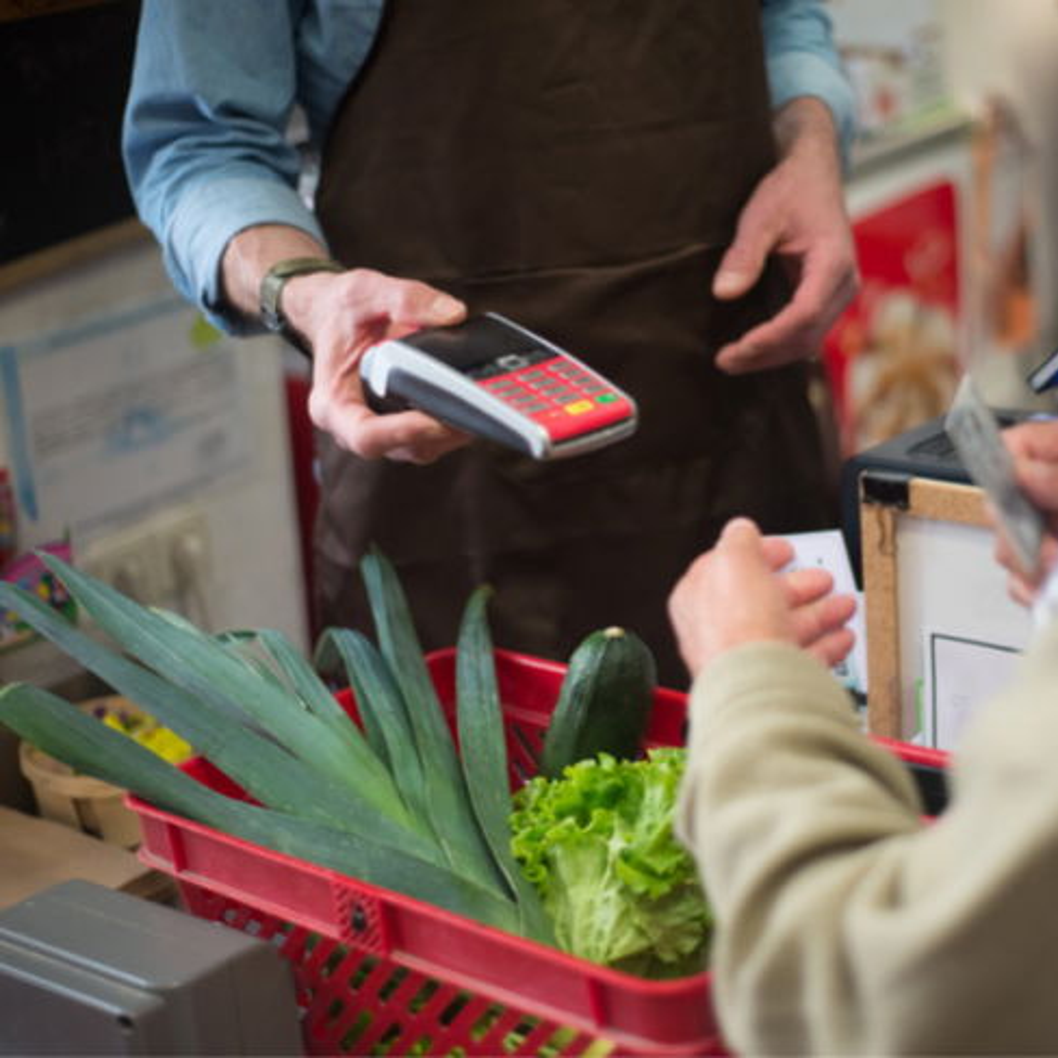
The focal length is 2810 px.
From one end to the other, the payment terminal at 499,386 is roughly 0.18 m.
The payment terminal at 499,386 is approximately 0.08 m in width.
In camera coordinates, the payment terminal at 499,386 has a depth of 1.83 m.
